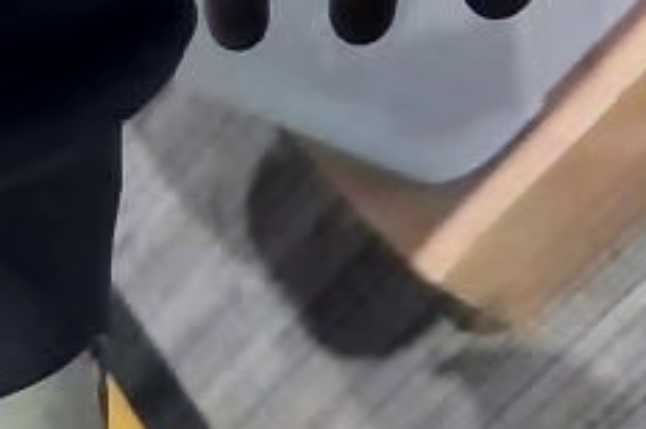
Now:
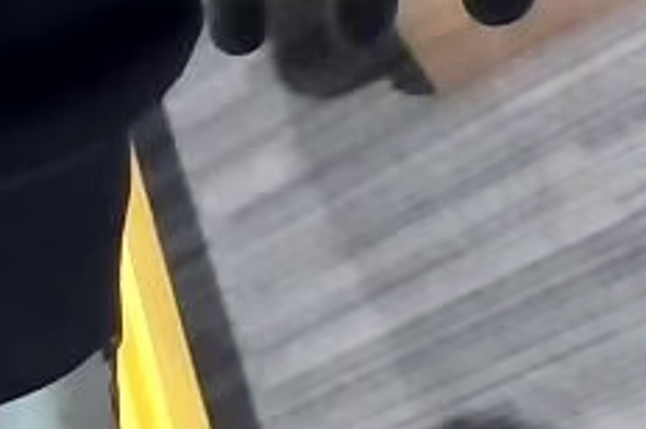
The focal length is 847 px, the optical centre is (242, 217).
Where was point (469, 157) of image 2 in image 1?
[580, 397]
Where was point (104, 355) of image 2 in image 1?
on the gripper
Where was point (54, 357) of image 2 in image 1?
on the gripper
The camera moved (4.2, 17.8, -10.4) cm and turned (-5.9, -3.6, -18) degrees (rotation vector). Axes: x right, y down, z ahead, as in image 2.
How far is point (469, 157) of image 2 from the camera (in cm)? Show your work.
Same point in image 1: (580, 397)
Lens distortion: small
With the camera's turn undone = (580, 397) rotated by (5.9, 3.6, 18) degrees = (574, 416)
Parallax in y = 416 - 157 = 259 px
Pixels from centre = 416 - 217 = 199 px
Depth = (focal length · move down - pixels from centre · move ahead) / parallax = (847 · 17.8 - 199 · (-10.4)) / 259 = (15076.6 - (-2069.6)) / 259 = 17146.2 / 259 = 66.2 cm
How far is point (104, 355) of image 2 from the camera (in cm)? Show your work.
Same point in image 1: it moves with the camera, so can't triangulate
Depth ≈ 6.8 cm
